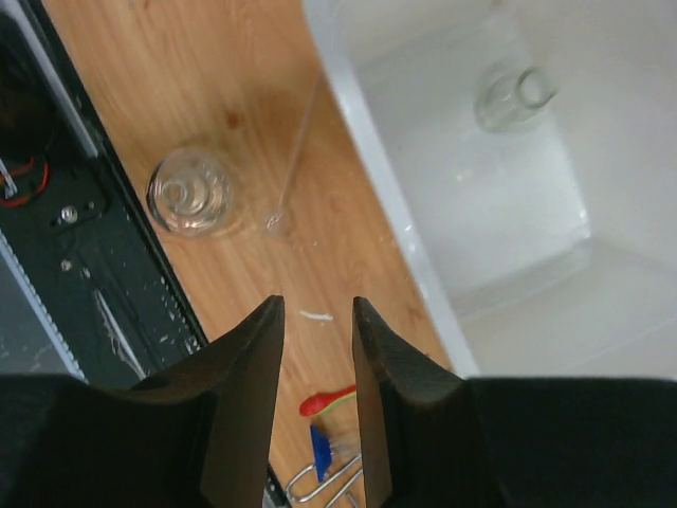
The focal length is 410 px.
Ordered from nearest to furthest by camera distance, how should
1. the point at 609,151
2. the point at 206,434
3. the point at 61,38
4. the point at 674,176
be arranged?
1. the point at 206,434
2. the point at 674,176
3. the point at 609,151
4. the point at 61,38

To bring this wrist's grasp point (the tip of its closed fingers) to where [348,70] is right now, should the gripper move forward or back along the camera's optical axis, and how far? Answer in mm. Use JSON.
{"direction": "forward", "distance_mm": 71}

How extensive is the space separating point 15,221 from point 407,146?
386mm

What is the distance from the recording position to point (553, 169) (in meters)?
0.41

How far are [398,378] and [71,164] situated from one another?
1.383ft

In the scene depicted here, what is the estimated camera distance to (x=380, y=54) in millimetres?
390

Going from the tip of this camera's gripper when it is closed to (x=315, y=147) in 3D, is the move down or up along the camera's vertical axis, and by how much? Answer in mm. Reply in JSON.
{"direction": "up", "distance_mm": 120}

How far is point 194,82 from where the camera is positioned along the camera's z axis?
15.28 inches

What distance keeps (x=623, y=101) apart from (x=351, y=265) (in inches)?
10.40

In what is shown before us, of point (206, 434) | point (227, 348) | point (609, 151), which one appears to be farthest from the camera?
point (609, 151)

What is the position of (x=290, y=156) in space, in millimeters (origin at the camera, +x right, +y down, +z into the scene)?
(-44, -92, 399)

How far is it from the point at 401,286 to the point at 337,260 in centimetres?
7.0

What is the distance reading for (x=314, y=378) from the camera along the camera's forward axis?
42.7 cm

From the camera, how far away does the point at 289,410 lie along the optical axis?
430 mm

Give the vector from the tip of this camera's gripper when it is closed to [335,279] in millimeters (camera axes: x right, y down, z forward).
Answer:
(7, 9, 267)

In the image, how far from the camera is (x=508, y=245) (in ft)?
1.37

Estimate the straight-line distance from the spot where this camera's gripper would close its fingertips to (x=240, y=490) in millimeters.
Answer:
73

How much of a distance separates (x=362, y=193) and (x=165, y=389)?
1.158 ft

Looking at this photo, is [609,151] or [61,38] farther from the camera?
[61,38]

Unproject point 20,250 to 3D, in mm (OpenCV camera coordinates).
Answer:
(-306, -1, 396)

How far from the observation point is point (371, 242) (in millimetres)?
412

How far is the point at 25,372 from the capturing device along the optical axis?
0.41m

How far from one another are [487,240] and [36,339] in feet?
1.52

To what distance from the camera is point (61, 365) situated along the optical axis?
0.41 meters

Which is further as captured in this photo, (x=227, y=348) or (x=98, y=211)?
(x=98, y=211)

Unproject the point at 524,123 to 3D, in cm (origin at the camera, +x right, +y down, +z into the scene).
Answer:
(18.6, -12.6, 40.3)

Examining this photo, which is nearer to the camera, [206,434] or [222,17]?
[206,434]
